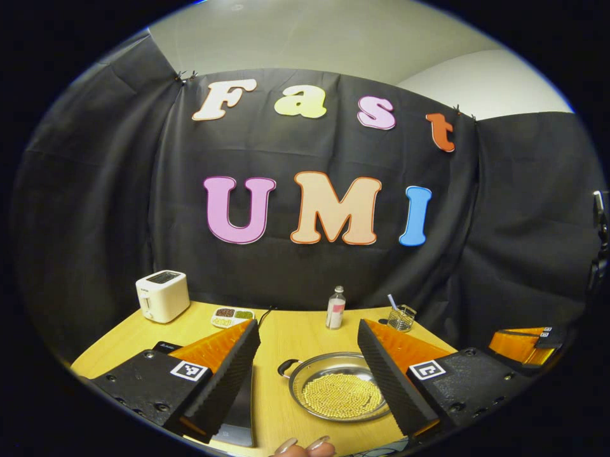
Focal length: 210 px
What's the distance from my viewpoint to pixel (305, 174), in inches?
About 29.4 inches.
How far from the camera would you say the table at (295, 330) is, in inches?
The table at (295, 330) sits about 24.7 inches away.
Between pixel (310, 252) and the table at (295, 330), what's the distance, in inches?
Best guess: 13.4 inches.
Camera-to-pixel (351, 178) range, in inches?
Maybe 29.8 inches.
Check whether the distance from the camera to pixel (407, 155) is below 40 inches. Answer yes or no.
Yes.
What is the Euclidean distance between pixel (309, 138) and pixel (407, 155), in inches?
~17.1 inches
